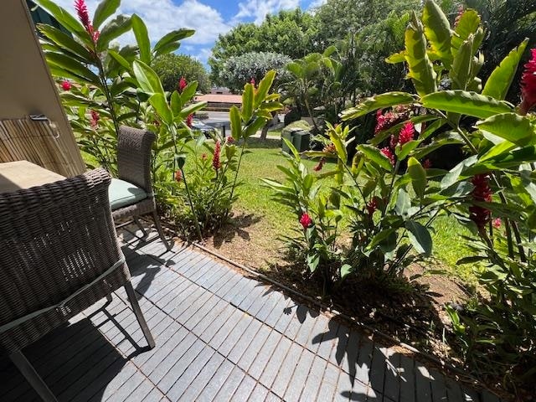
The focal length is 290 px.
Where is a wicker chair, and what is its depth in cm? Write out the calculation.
Location: (134, 179)
Edge pixels: (130, 127), (144, 234)
Apparent size = sqrt((144 - 130)**2 + (234 - 127)**2) = 108 px
Actual size ~ 85.7 cm
Distance from the camera = focal length * actual size / apparent size = 290 * 85.7 / 108 = 230.1 cm
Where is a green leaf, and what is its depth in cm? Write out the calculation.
Location: (465, 103)
Edge pixels: (421, 99), (511, 109)
Apparent size = sqrt((511 - 421)**2 + (109 - 99)**2) = 91 px
Actual size ~ 34.4 cm
Distance from the camera = focal length * actual size / apparent size = 290 * 34.4 / 91 = 109.6 cm
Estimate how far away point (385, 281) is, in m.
2.101
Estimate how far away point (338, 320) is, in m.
2.026
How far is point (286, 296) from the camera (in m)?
2.208
